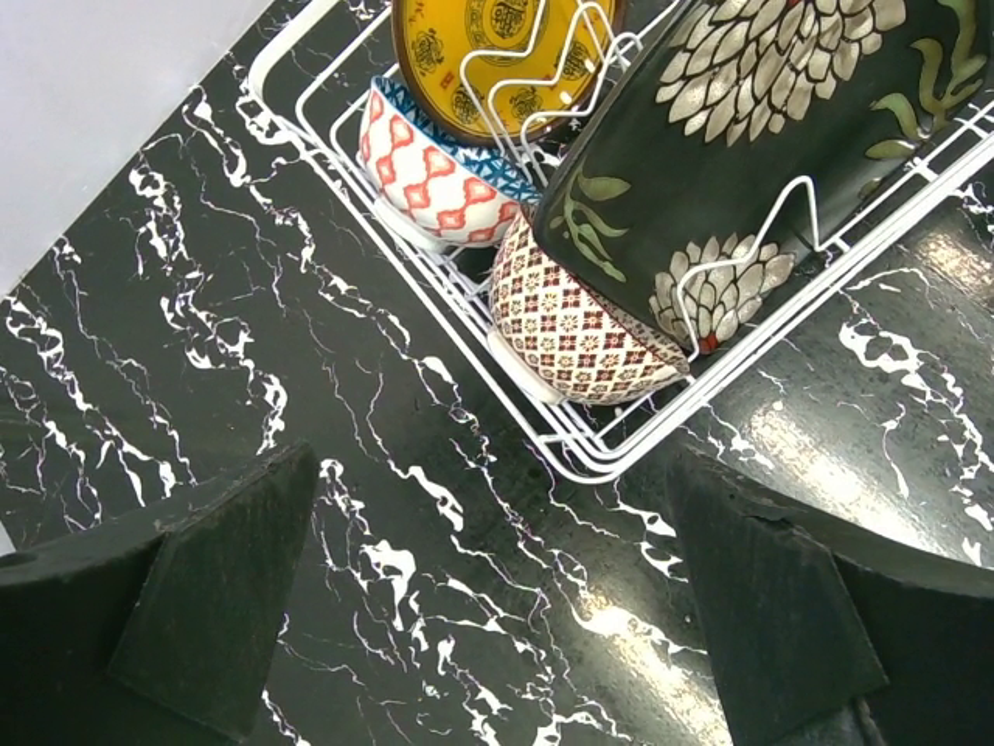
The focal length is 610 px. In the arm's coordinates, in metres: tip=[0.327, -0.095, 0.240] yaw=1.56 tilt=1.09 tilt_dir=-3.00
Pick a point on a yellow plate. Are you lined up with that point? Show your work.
Yellow plate: pixel (437, 31)
Spot straight below the gripper: (597, 487)
Offset right in the image ≈ -0.073 m
Offset up in the image ≈ 0.249 m
Image right, in the arm's axes = (cos(yaw), sin(yaw)) = (cos(1.56), sin(1.56)) = (0.011, 1.000)
Image up, in the arm's axes = (-sin(yaw), cos(yaw)) = (-1.000, 0.011)
Move = offset right × image right + offset up × image up = -0.073 × (0.011, 1.000) + 0.249 × (-1.000, 0.011) = (-0.250, -0.070) m
Target = tip + move = (0.327, -0.095) + (-0.250, -0.070) = (0.077, -0.165) m
Distance to move = √((-0.250)² + (-0.070)²) = 0.260 m
Lined up (within 0.02 m)? 0.260 ≥ 0.02, so no
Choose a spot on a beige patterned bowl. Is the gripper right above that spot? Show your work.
Beige patterned bowl: pixel (556, 341)
Spot straight below the gripper: (597, 487)
Offset right in the image ≈ -0.003 m
Offset up in the image ≈ 0.057 m
Image right, in the arm's axes = (cos(yaw), sin(yaw)) = (cos(1.56), sin(1.56)) = (0.011, 1.000)
Image up, in the arm's axes = (-sin(yaw), cos(yaw)) = (-1.000, 0.011)
Move = offset right × image right + offset up × image up = -0.003 × (0.011, 1.000) + 0.057 × (-1.000, 0.011) = (-0.057, -0.002) m
Target = tip + move = (0.327, -0.095) + (-0.057, -0.002) = (0.270, -0.097) m
Distance to move = √((-0.057)² + (-0.002)²) = 0.057 m
Lined up (within 0.02 m)? 0.057 ≥ 0.02, so no
